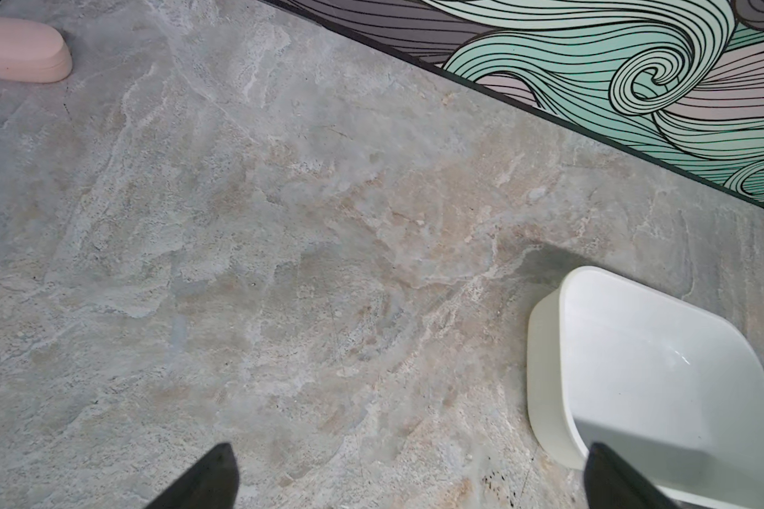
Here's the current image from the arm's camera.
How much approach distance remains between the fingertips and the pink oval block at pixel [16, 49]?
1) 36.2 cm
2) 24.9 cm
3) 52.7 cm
2
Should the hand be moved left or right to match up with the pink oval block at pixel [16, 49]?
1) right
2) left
2
